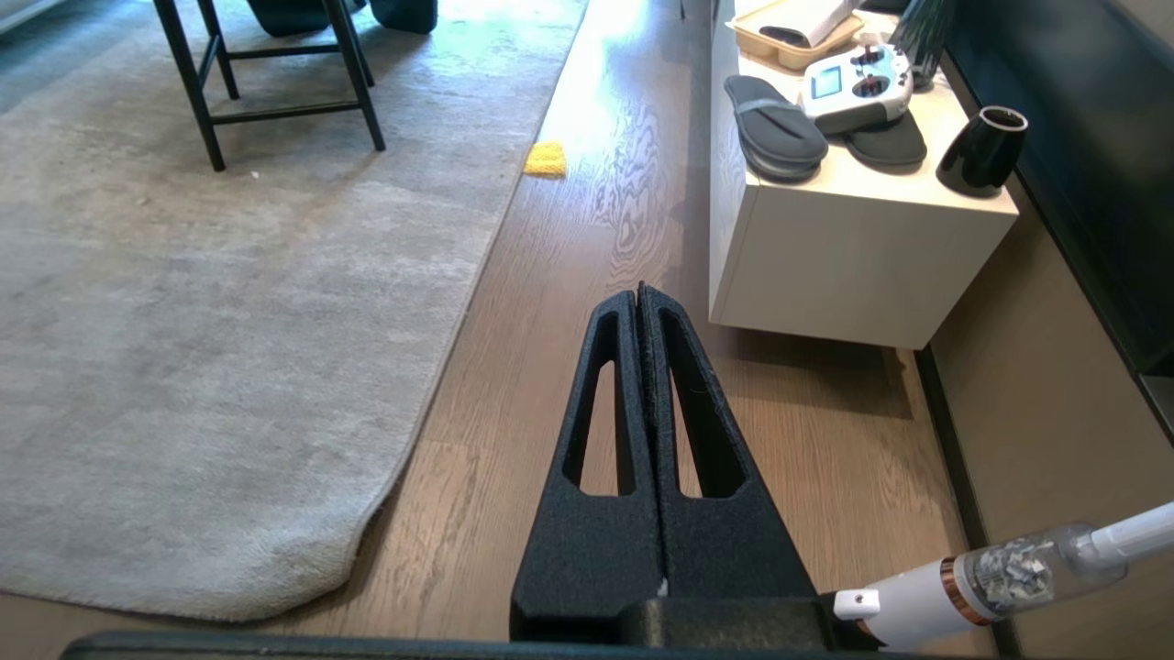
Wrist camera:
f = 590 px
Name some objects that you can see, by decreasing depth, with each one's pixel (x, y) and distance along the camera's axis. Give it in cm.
yellow cloth: [545, 159]; 157.6 cm
beige tray: [746, 27]; 108.8 cm
gray rug: [212, 384]; 105.2 cm
white cabinet: [854, 251]; 91.2 cm
white remote controller: [863, 86]; 90.7 cm
black ceramic mug: [983, 155]; 81.4 cm
white handheld vacuum: [903, 611]; 69.3 cm

